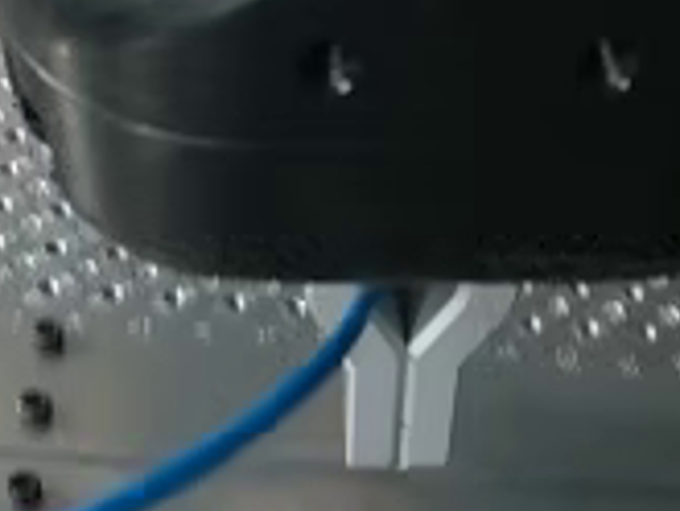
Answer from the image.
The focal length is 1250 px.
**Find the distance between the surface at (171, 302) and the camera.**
Around 403 mm

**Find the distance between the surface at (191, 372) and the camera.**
Around 378 mm

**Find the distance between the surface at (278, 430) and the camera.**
Around 365 mm

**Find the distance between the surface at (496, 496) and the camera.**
Around 359 mm

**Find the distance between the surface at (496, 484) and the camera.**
Around 362 mm

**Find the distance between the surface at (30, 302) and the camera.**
Around 391 mm

